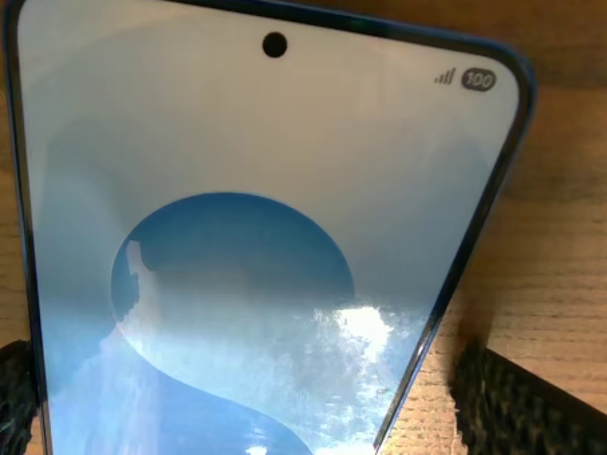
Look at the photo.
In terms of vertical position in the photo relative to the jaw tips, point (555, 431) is further down.
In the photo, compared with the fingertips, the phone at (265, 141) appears higher.
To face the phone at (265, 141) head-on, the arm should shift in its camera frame up.
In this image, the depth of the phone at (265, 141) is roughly 2.6 inches.
